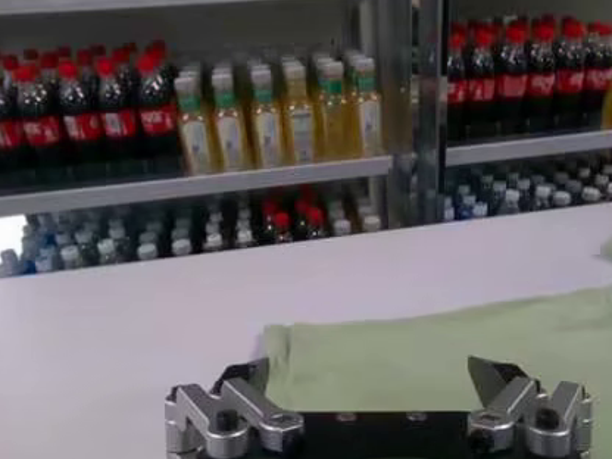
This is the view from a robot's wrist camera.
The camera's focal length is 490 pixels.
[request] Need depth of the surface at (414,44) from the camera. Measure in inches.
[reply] 34.6 in
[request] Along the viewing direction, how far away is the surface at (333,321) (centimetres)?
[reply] 39.6 cm
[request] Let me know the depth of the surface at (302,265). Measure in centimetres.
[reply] 48.5 cm
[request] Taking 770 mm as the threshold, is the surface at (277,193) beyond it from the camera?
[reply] Yes
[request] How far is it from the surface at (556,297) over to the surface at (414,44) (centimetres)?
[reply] 62.2 cm
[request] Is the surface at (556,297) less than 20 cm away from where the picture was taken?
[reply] No
